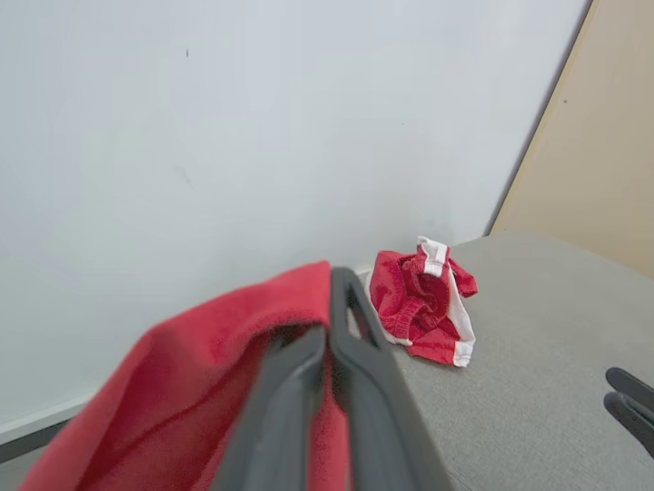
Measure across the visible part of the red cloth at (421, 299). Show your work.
Actual span ≈ 12.4 cm
Edge pixels: (416, 355), (426, 253)
Apparent span = √((426 - 416)² + (355 - 253)²) = 102 px
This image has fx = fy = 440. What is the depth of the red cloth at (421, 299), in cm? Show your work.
Distance from the camera = focal length · actual span / apparent span = 440 · 12.4 / 102 = 53.5 cm
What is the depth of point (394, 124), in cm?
95.4
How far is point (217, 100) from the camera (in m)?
0.63
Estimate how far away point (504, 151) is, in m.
1.47
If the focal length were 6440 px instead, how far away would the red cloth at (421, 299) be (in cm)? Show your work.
Distance from the camera = focal length · actual span / apparent span = 6440 · 12.4 / 102 = 782.9 cm
